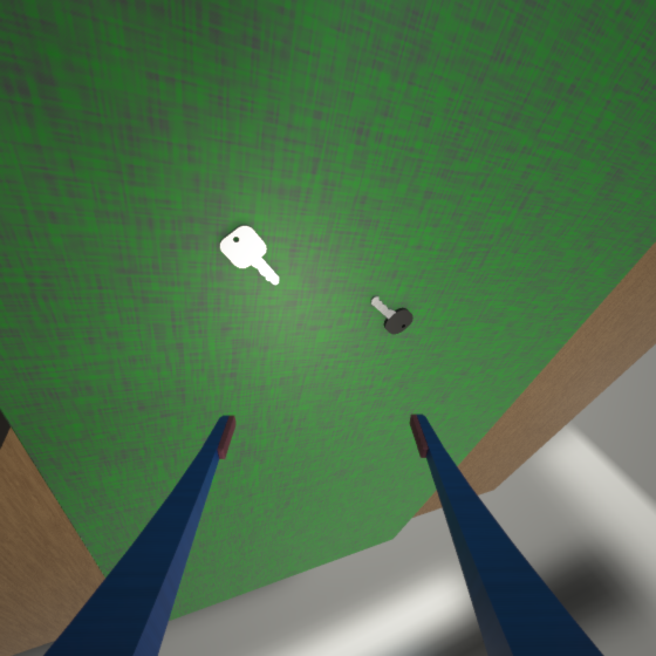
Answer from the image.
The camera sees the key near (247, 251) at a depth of 19 centimetres.
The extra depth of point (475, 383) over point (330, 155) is 24 centimetres.
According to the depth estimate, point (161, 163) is 15 centimetres from the camera.
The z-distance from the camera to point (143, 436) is 27 centimetres.
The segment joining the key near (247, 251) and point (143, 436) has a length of 19 centimetres.
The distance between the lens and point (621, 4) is 18 centimetres.
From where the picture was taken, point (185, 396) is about 26 centimetres away.
